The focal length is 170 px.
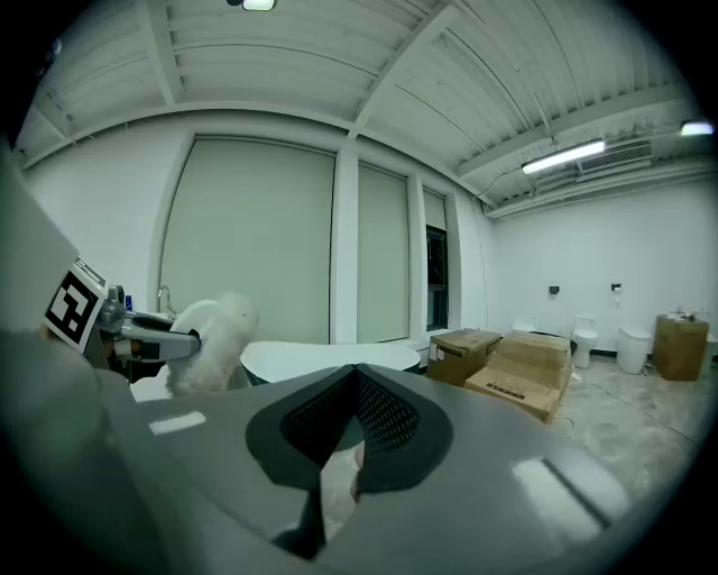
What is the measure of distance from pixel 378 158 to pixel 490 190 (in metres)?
2.21

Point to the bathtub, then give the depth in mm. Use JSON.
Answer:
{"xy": [332, 362], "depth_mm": 1245}

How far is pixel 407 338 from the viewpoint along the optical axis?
194.0 centimetres

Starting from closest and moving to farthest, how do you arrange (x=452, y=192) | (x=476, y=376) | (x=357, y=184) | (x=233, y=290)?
(x=476, y=376), (x=233, y=290), (x=357, y=184), (x=452, y=192)

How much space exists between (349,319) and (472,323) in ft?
6.52

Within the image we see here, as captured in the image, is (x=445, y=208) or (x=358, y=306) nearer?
(x=358, y=306)

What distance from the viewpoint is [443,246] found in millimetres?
2391

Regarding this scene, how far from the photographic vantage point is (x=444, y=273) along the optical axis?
2.38 metres

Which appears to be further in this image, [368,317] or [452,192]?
[452,192]

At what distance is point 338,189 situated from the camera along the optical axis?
150.8cm

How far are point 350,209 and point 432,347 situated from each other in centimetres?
156.3

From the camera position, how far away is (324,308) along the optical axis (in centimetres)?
156.4

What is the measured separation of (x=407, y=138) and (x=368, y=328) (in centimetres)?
224.2

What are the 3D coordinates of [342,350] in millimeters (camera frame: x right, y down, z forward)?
(-124, 556, 1365)

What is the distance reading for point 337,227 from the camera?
1489 millimetres

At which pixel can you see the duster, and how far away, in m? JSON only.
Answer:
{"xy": [214, 338], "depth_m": 0.159}

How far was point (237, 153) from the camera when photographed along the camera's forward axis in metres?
1.19

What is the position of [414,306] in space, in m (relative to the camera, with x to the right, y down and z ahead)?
(0.661, 0.250, 1.910)

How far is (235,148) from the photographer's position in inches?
46.21
